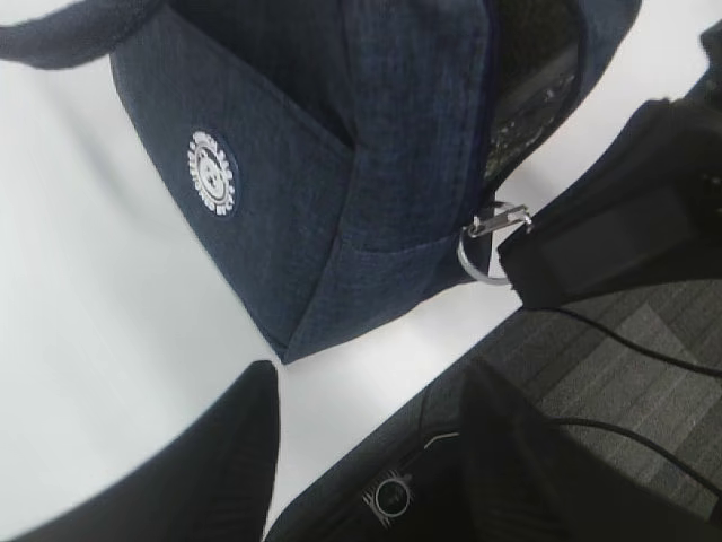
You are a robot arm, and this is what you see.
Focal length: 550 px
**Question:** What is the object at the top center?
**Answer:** It is a dark blue fabric bag.

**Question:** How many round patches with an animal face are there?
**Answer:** There is one round patch with an animal face.

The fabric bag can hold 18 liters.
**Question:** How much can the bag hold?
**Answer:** The bag can hold 18 liters.

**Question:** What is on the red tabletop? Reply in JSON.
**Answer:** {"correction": "The tabletop is white, not red.", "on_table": "a dark blue fabric bag"}

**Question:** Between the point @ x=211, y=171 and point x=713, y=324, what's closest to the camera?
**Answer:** The point @ x=211, y=171

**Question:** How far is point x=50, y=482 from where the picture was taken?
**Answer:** 26.3 cm

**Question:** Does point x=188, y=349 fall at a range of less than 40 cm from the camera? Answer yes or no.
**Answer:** Yes

